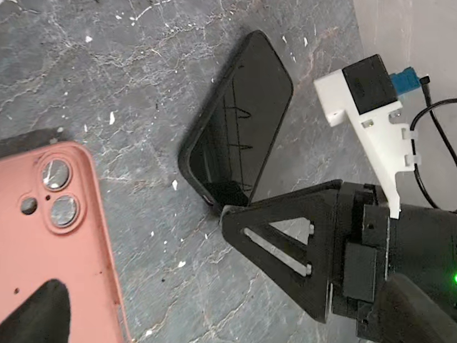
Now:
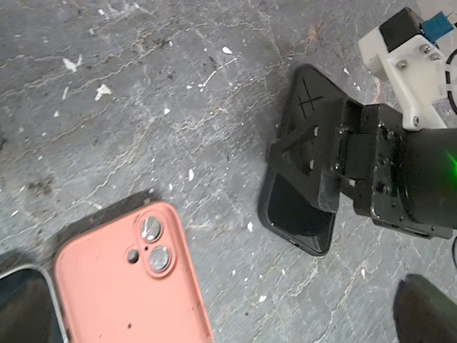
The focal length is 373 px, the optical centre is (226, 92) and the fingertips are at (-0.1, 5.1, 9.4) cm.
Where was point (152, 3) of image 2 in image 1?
out of view
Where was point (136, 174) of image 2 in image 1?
[43, 107]
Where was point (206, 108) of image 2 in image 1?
[136, 45]
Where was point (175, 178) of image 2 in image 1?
[92, 119]
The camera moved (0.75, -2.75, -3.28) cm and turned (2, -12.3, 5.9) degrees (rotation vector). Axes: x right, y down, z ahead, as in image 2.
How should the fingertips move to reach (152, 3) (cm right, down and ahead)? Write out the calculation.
Match in image 1: out of view, so can't triangulate
Depth ≈ 27.9 cm
Right of the camera ≈ -5.5 cm
Down from the camera ≈ -6.2 cm
From the fingertips = (right, down, depth) - fingertips = (-5.5, -6.2, 27.9) - (-0.1, 5.1, 9.4) = (-5.4, -11.3, 18.5) cm
Would the fingertips close on that exact spot? no
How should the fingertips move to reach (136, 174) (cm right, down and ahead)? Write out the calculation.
Match in image 1: (43, 107)
Lens distortion: small, but non-square pixels can throw off triangulation
Depth ≈ 23.9 cm
Right of the camera ≈ -5.7 cm
Down from the camera ≈ 4.9 cm
From the fingertips = (right, down, depth) - fingertips = (-5.7, 4.9, 23.9) - (-0.1, 5.1, 9.4) = (-5.6, -0.2, 14.5) cm
Would the fingertips close on that exact spot? no
